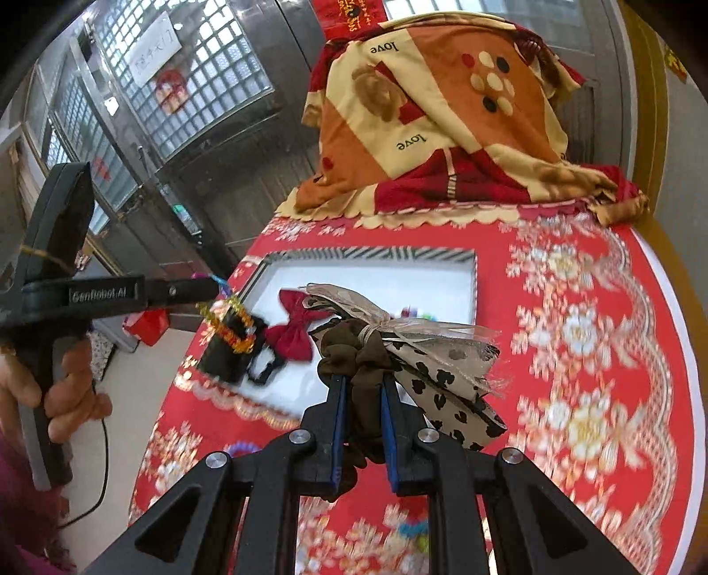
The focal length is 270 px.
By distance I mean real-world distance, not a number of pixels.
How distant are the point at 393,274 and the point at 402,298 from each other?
4.5 cm

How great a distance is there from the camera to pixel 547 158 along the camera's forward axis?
1.124 ft

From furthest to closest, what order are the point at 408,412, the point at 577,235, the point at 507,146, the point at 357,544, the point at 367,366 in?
the point at 507,146 > the point at 577,235 > the point at 357,544 > the point at 367,366 > the point at 408,412

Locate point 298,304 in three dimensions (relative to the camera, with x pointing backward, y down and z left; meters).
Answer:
(-0.345, -0.012, 0.074)

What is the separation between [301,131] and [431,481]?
2.705ft

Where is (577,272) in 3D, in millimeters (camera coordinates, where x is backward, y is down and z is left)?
(-265, -54, -285)

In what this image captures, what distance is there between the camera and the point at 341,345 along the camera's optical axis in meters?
0.127

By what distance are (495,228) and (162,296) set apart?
1.355 feet

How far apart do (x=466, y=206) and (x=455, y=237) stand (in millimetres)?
75

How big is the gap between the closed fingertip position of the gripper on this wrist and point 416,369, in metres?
0.030

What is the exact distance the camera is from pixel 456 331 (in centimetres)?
11.9

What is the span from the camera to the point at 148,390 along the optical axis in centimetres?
164.3

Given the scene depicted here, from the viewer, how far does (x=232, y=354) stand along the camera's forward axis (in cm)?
33.1

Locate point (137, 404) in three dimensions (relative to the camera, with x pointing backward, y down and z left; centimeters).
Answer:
(-159.7, 73.1, 178.3)

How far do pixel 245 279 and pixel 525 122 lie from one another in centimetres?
60.2

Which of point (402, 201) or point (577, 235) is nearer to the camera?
point (577, 235)

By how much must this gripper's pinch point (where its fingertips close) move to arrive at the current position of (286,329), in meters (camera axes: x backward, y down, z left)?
(-0.198, -0.017, 0.087)

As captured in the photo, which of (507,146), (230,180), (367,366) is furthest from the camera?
(230,180)

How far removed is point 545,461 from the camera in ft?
0.560

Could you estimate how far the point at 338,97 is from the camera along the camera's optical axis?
0.431m

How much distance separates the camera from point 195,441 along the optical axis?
29.6 centimetres

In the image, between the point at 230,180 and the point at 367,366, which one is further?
the point at 230,180

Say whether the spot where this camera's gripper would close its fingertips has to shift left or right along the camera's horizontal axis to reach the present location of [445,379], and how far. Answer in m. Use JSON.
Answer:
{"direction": "right", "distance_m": 0.037}

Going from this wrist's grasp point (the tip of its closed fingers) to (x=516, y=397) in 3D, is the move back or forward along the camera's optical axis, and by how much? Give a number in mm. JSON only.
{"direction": "forward", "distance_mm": 88}

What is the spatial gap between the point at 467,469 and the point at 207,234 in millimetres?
1360

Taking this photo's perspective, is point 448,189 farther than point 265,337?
Yes

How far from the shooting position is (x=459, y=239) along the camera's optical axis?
367mm
